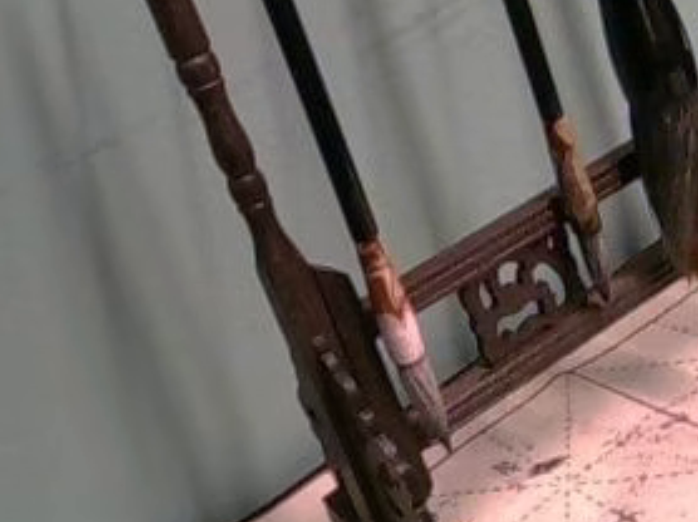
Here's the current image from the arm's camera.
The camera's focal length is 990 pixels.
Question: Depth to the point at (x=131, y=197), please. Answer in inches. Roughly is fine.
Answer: 20 in

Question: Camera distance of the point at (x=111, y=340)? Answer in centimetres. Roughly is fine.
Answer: 53 cm

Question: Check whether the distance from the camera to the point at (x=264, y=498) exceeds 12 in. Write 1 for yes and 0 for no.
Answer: 1

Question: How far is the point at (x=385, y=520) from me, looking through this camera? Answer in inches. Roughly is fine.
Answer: 16 in

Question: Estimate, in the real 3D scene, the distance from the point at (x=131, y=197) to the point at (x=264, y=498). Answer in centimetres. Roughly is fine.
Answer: 20 cm

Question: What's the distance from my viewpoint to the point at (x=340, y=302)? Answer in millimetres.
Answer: 389 mm

